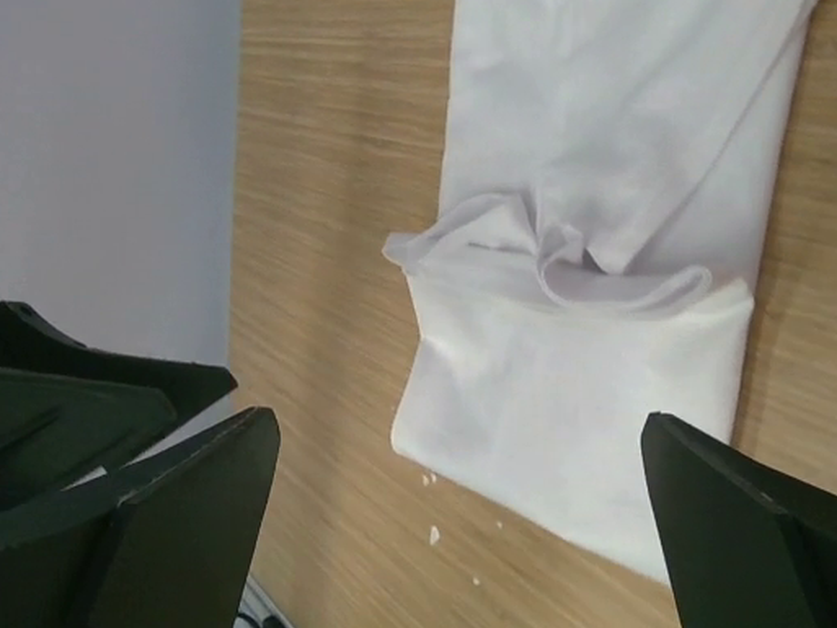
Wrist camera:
the cloth at pixel <583, 274> fingertip range:
17 centimeters
